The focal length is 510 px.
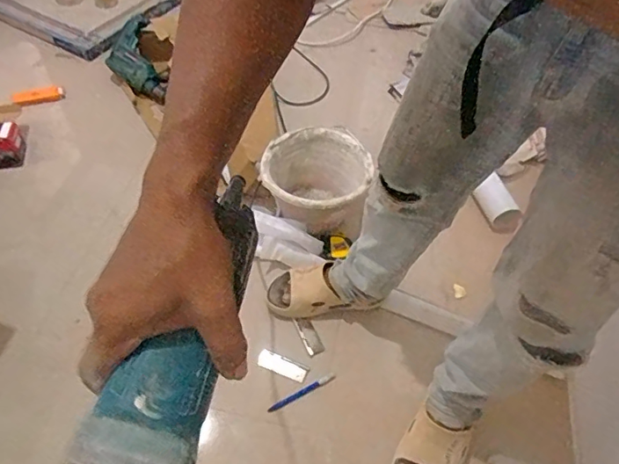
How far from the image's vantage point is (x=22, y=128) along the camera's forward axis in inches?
52.07

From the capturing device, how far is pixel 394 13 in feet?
5.904

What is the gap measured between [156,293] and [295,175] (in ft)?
3.284

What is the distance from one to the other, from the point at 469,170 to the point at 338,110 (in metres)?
1.066

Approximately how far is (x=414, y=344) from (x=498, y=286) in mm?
412

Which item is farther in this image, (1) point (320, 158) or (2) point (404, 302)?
(1) point (320, 158)

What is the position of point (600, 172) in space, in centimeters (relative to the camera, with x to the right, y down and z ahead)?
(27.4, -5.6, 47.9)

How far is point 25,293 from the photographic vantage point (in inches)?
48.91

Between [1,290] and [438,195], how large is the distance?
3.405ft

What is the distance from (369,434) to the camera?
960mm

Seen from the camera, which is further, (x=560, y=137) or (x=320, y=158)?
(x=320, y=158)

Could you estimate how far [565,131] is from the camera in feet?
1.607

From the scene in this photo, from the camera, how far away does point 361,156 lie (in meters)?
1.184

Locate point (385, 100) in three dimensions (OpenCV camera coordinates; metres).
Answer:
(0.257, -0.445, 1.724)

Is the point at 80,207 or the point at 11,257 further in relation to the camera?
the point at 80,207

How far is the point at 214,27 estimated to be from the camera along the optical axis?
33.2 cm

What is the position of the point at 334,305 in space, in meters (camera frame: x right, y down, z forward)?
(0.052, 0.153, 1.062)

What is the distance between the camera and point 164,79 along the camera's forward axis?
145.4 centimetres

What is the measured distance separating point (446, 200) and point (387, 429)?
47.8cm

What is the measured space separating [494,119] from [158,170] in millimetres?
420

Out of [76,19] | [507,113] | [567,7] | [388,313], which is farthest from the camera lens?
[76,19]

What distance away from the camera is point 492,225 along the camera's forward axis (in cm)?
124.5

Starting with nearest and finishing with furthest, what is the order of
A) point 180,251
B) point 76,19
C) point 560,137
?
point 180,251 < point 560,137 < point 76,19
